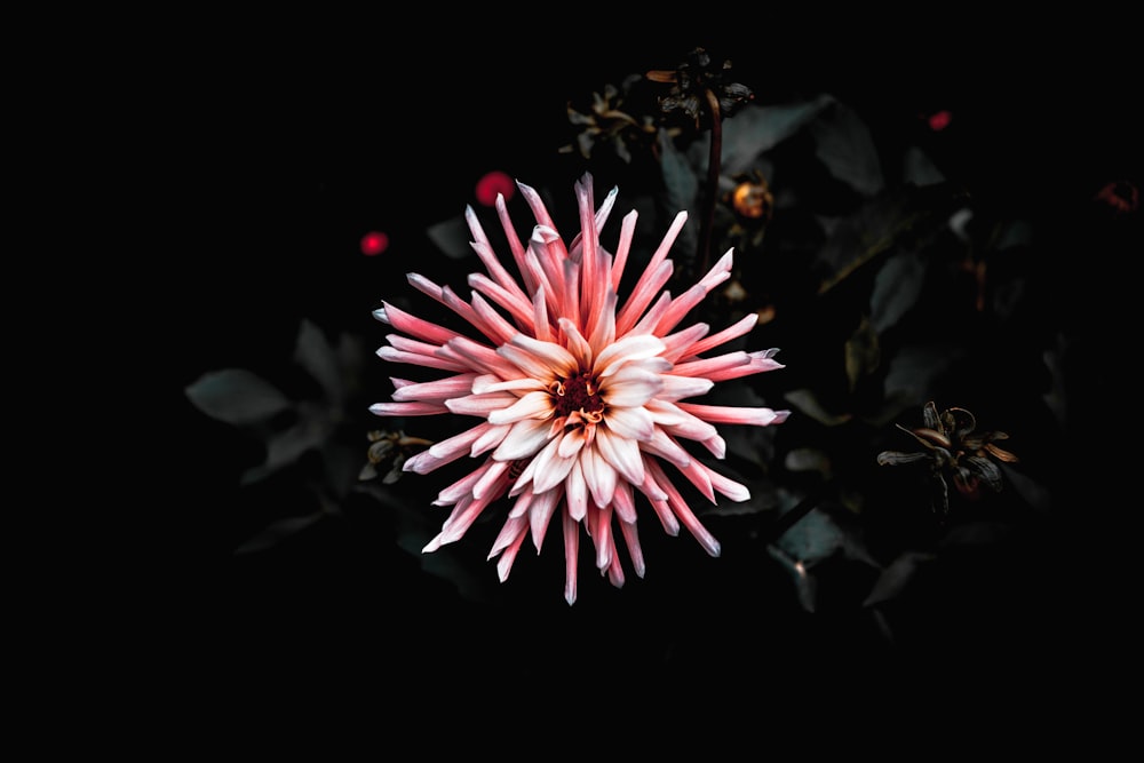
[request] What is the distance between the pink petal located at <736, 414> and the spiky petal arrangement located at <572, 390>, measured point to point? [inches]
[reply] 2.3 inches
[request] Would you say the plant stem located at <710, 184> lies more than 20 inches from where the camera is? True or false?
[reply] false
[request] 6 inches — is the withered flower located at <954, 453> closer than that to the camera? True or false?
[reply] false
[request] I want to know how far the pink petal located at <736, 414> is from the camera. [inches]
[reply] 13.2 inches
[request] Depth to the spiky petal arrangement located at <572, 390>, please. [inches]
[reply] 14.1 inches
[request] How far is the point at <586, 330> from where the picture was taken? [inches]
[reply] 14.0 inches
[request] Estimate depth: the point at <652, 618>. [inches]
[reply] 19.5 inches
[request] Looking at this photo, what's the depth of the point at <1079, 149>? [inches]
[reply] 22.8 inches
